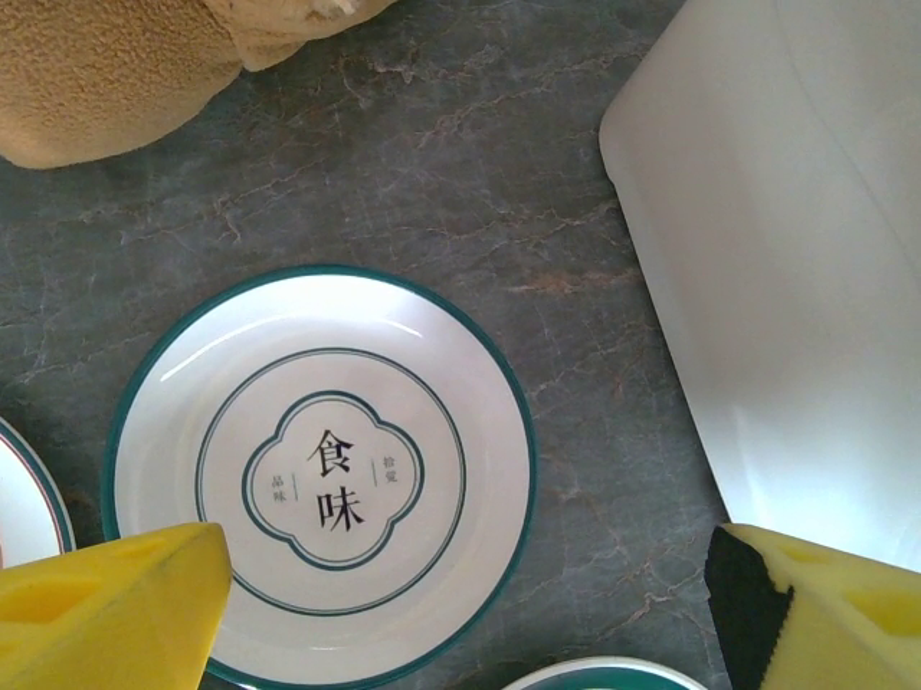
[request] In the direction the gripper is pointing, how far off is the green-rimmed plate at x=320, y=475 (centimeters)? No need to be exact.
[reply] 13 centimeters
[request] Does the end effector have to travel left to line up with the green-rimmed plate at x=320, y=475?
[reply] yes
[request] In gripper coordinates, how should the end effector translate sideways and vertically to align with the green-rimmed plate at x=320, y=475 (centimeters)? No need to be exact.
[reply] left 6 centimeters / down 9 centimeters
